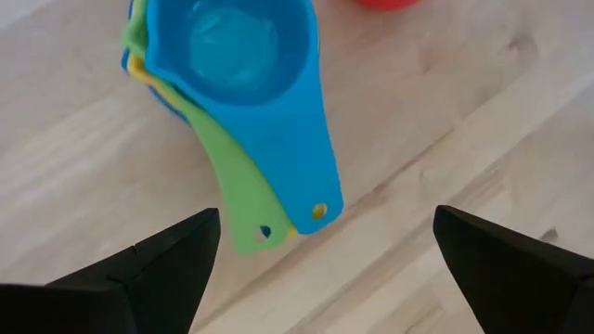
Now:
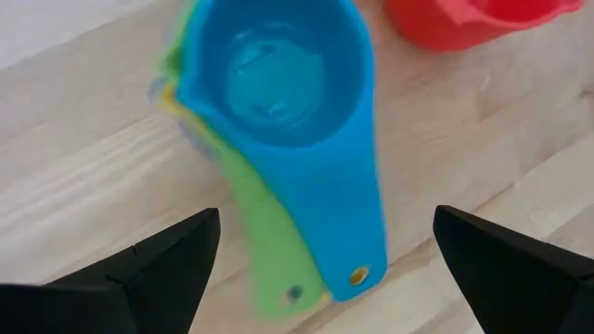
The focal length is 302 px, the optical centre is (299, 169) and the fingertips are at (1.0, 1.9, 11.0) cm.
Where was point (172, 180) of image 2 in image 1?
[150, 144]
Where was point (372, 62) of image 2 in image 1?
[316, 28]
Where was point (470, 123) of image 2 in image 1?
[414, 75]
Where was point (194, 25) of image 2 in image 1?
[152, 1]
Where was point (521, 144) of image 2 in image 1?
[460, 92]
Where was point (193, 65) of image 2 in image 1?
[155, 37]
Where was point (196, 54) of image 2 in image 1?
[157, 26]
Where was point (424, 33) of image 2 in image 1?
out of view
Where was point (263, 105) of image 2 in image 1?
[224, 69]
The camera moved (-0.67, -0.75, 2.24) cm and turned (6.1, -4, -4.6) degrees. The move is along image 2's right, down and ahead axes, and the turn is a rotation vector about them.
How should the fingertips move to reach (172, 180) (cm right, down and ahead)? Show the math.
Same point in image 1: (150, 144)
Lens distortion: small
With the camera's turn undone = (150, 144) rotated by (-6.1, 4, 4.6) degrees = (177, 166)
Disparity in y = 166 - 180 = -14 px
Pixels from centre = 166 - 169 = -3 px
Depth = (focal length × move down - pixels from centre × move ahead) / disparity = (302 × (-0.75) - (-3) × 2.24) / (-14) = (-226.5 - (-6.72)) / (-14) = -219.78 / (-14) = 15.7 cm
Right of the camera = (x - centre x) × depth / focal length = (172 - 299) × 15.7 / 302 = -6.6 cm
Down from the camera = (y - centre y) × depth / focal length = (180 - 169) × 15.7 / 302 = 0.6 cm
From the fingertips = (right, down, depth) - fingertips = (-6.6, 0.6, 15.7) - (1.0, 1.9, 11.0) = (-7.6, -1.3, 4.7) cm
Would closing now pinch that exact spot? no
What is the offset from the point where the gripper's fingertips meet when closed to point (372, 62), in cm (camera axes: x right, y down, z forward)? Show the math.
Same point in image 1: (316, 28)
Lens distortion: small
With the camera's turn undone = (316, 28) rotated by (-6.1, 4, 4.6) degrees = (346, 67)
Disparity in x = 346 - 372 = -26 px
Pixels from centre = 346 - 299 = 47 px
Depth = (focal length × move right - pixels from centre × move ahead) / disparity = (302 × (-0.67) - 47 × 2.24) / (-26) = (-202.34 - 105.28) / (-26) = -307.62 / (-26) = 11.8 cm
Right of the camera = (x - centre x) × depth / focal length = (372 - 299) × 11.8 / 302 = 2.9 cm
Down from the camera = (y - centre y) × depth / focal length = (62 - 169) × 11.8 / 302 = -4.2 cm
From the fingertips = (right, down, depth) - fingertips = (2.9, -4.2, 11.8) - (1.0, 1.9, 11.0) = (1.9, -6.1, 0.8) cm
Would closing now pinch that exact spot? no
